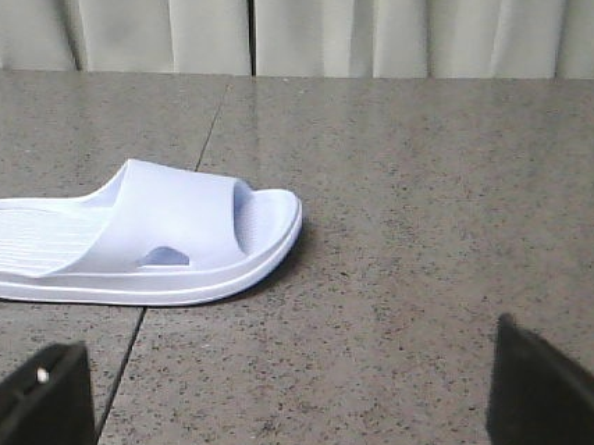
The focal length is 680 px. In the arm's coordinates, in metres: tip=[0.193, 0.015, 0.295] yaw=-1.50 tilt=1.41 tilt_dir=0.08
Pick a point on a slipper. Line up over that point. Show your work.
Slipper: pixel (163, 237)
Spot straight below the gripper: below the image
Error right in the image ≈ -0.081 m
Error up in the image ≈ 0.268 m
Image right, in the arm's axes = (cos(yaw), sin(yaw)) = (cos(-1.50), sin(-1.50)) = (0.071, -0.997)
Image up, in the arm's axes = (-sin(yaw), cos(yaw)) = (0.997, 0.071)
Move = error right × image right + error up × image up = -0.081 × (0.071, -0.997) + 0.268 × (0.997, 0.071) = (0.261, 0.100) m
New position = tip + move = (0.193, 0.015) + (0.261, 0.100) = (0.454, 0.115) m
Distance to move = √(0.261² + 0.100²) = 0.280 m
Lined up before the move (within 0.02 m)? 0.280 ≥ 0.02, so no
